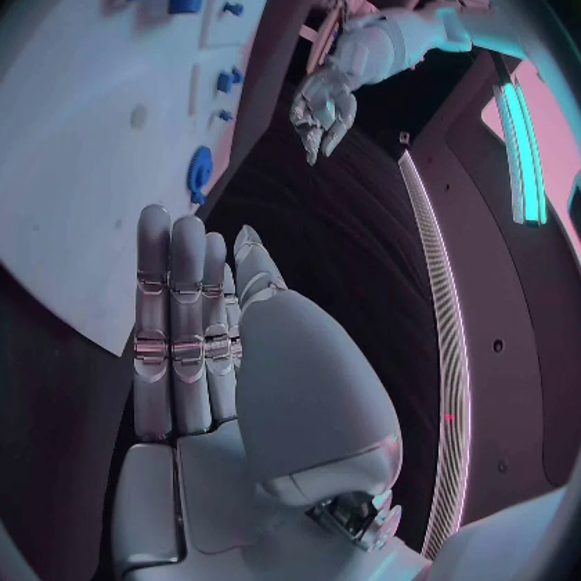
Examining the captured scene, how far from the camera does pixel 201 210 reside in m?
0.35

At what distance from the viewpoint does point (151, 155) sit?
132mm

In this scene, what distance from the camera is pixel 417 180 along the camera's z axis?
2.22m

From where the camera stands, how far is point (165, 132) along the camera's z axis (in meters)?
0.14

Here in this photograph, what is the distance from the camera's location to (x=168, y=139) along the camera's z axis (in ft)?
0.48

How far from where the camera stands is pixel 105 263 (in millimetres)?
121

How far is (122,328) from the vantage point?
0.582 feet

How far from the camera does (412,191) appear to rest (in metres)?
2.27

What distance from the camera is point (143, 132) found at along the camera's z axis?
0.351 ft
